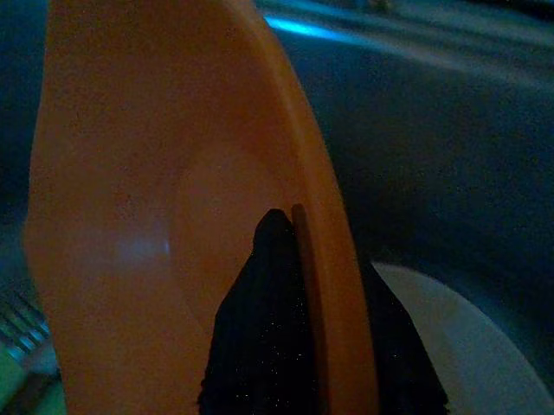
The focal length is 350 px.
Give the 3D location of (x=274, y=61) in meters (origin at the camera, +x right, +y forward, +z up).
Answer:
(0.000, 0.069, 0.029)

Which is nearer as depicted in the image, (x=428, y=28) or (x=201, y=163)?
(x=201, y=163)

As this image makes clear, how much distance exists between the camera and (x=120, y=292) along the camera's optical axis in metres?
0.18

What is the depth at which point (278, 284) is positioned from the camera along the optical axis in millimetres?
66

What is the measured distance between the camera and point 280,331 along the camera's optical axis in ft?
0.20

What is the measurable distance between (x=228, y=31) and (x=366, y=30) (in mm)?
154

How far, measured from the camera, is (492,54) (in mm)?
192

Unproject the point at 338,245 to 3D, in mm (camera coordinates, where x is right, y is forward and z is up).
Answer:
(11, 63, -7)

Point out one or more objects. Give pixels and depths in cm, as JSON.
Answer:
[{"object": "orange plate", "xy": [174, 217], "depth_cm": 16.7}]

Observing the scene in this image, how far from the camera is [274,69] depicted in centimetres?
6.9

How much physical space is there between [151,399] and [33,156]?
145 millimetres

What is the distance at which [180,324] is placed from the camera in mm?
170

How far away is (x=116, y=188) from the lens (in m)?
0.18

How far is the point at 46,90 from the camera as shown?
175 millimetres

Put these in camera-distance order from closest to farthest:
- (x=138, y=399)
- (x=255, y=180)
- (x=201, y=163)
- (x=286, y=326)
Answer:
1. (x=286, y=326)
2. (x=255, y=180)
3. (x=201, y=163)
4. (x=138, y=399)

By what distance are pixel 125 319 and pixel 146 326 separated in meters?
0.01

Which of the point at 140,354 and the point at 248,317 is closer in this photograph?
the point at 248,317

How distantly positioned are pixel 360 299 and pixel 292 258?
0.053ft
